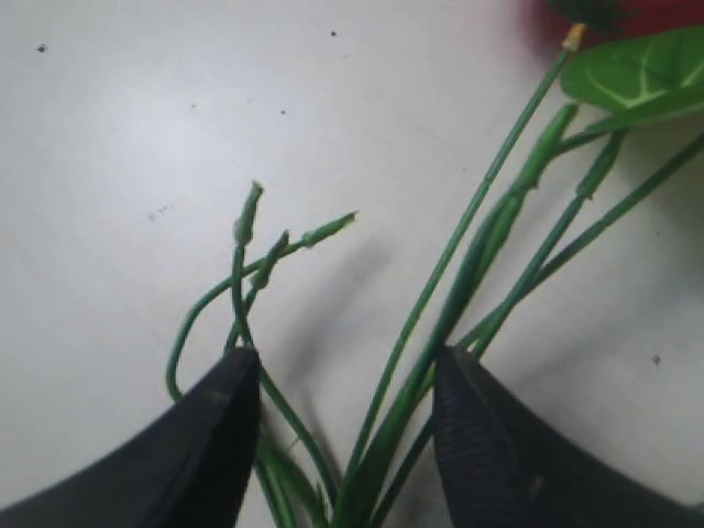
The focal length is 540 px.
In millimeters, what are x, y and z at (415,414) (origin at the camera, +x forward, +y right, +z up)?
(171, 20, -54)

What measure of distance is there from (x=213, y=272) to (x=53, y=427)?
7.9 cm

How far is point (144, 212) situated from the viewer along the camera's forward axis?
204mm

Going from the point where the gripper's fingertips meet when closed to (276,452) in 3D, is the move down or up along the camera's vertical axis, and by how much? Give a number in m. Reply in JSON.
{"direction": "down", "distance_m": 0.036}

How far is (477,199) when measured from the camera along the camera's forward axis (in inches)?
7.16

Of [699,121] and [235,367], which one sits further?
[699,121]

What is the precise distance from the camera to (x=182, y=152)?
0.206 meters

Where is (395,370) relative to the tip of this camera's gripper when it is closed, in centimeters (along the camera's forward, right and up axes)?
(5.6, 1.5, -1.0)

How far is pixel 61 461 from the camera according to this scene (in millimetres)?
192

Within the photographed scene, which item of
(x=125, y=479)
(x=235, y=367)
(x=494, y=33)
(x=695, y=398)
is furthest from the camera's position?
(x=494, y=33)

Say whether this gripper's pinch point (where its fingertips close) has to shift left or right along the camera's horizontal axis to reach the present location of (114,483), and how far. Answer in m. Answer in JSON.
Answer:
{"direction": "left", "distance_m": 0.028}

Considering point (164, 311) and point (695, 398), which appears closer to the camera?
point (695, 398)

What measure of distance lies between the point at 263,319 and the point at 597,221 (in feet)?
0.377

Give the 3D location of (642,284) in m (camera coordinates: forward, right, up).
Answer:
(0.168, 0.090, -0.013)

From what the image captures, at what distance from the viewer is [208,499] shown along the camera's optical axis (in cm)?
8.1

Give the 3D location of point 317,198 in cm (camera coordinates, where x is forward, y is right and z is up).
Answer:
(19.2, -1.2, 1.6)

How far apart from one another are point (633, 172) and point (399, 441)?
0.113 meters

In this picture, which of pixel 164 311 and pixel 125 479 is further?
pixel 164 311

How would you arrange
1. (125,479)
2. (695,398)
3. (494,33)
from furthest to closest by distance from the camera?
1. (494,33)
2. (695,398)
3. (125,479)

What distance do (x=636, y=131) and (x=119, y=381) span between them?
195 millimetres

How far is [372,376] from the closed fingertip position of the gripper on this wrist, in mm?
59

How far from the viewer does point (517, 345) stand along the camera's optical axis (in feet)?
0.561

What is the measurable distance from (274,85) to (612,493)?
0.572 ft

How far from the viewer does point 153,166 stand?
0.207 metres

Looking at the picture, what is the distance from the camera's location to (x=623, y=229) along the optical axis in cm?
17.2

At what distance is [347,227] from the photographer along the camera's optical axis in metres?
0.188

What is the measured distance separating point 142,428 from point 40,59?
0.507 ft
